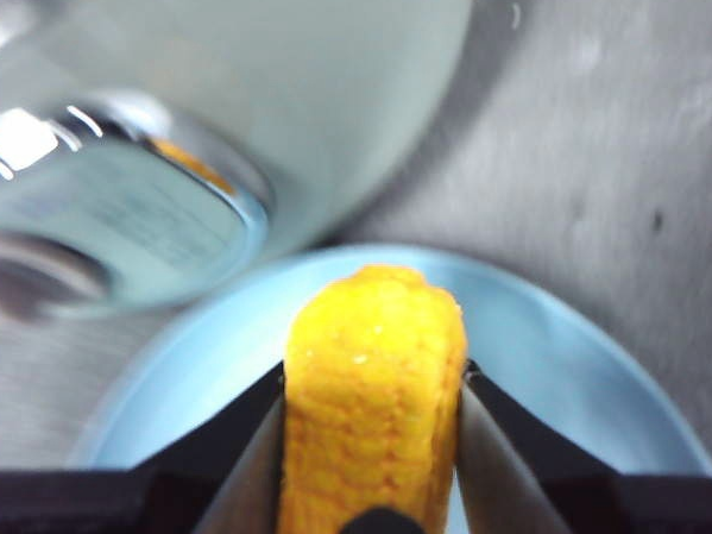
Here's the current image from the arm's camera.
[request] Who is nearer to the camera, the spot at (347, 475) or the blurred steamer panel at (115, 211)?
(A) the spot at (347, 475)
(B) the blurred steamer panel at (115, 211)
[reply] A
[request] Depth estimate for the plate at (578, 377), please.
(A) 2 cm
(B) 8 cm
(C) 15 cm
(D) 4 cm
[reply] C
[request] Is the spot at (270, 203) less than 6.2 cm away from where the picture was taken?
(A) Yes
(B) No
[reply] B
[request] If I'm looking through this camera, how far away is the spot at (245, 379)?
(A) 13 cm
(B) 19 cm
[reply] B
[request] Guess how far the spot at (20, 351) is from the lens.
(A) 11 cm
(B) 17 cm
(C) 38 cm
(D) 25 cm
[reply] D
